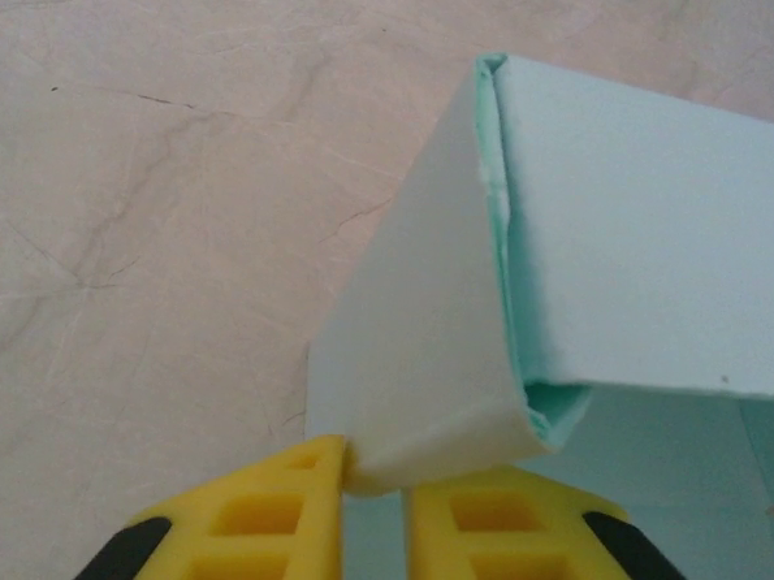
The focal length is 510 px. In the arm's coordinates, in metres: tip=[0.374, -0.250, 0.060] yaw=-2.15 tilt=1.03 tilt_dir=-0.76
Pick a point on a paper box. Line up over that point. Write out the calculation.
Paper box: at (638, 242)
Spot straight below the gripper: (374, 462)
Error right in the image ≈ 0.014 m
Error up in the image ≈ 0.014 m
Image right, in the arm's axes = (cos(yaw), sin(yaw)) = (cos(-2.15), sin(-2.15)) = (-0.547, -0.837)
Image up, in the arm's axes = (-sin(yaw), cos(yaw)) = (0.837, -0.547)
Move = error right × image right + error up × image up = 0.014 × (-0.547, -0.837) + 0.014 × (0.837, -0.547) = (0.004, -0.019) m
New position = tip + move = (0.374, -0.250) + (0.004, -0.019) = (0.378, -0.269) m
Distance to move = √(0.004² + (-0.019)²) = 0.019 m
Lined up already (within 0.02 m)? 0.019 < 0.02, so yes
